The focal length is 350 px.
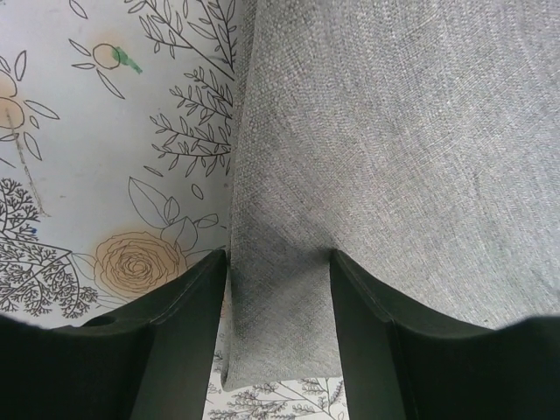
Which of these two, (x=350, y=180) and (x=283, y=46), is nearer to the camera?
(x=283, y=46)

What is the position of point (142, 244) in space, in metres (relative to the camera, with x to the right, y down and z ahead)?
(-0.061, 0.013, 0.151)

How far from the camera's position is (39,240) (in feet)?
0.469

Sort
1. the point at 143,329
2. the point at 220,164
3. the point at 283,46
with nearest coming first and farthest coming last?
the point at 143,329 → the point at 283,46 → the point at 220,164

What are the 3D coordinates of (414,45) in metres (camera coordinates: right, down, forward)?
(0.048, -0.060, 0.121)

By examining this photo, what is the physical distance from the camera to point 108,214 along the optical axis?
0.142 metres

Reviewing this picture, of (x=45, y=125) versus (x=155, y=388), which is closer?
(x=155, y=388)

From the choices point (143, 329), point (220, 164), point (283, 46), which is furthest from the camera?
point (220, 164)

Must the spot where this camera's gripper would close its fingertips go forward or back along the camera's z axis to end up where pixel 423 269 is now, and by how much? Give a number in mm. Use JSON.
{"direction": "forward", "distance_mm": 26}

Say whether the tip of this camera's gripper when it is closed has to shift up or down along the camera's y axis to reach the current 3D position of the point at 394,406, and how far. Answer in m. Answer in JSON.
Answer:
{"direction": "down", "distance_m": 0.021}

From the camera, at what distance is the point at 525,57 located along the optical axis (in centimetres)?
12.9

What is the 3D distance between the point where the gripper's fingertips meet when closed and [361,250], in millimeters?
42

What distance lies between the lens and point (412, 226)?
161 millimetres

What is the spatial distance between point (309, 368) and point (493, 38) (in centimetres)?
18.5

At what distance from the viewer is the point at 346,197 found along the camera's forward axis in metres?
0.147

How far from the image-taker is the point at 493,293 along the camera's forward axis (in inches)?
7.49

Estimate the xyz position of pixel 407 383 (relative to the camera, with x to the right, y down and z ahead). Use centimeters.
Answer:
(2.3, 3.0, 6.1)

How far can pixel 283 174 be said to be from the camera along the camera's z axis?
13.7 centimetres

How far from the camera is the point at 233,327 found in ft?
0.547

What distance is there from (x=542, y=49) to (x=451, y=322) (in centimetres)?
12.0

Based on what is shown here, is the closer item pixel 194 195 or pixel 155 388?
pixel 155 388

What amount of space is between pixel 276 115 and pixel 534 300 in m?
0.187

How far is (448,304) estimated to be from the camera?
0.624 ft

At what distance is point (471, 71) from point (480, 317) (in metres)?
0.141

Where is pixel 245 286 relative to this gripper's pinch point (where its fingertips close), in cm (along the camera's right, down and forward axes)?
(-1.4, 1.4, 0.7)

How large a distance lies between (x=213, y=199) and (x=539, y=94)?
0.139 m

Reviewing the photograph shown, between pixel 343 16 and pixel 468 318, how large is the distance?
0.573ft
